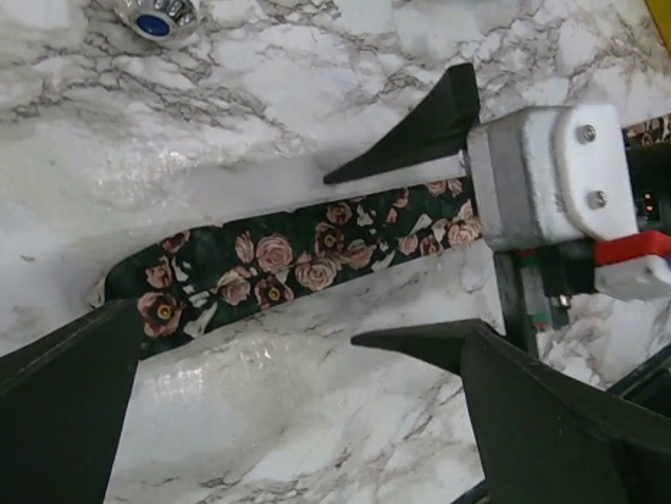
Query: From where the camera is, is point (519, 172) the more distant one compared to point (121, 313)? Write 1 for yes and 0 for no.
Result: 1
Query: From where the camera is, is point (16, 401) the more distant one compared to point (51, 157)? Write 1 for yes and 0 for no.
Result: 0
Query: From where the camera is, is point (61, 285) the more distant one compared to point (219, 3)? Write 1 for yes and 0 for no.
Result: 0
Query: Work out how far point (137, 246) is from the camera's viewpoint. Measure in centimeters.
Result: around 27.7 cm
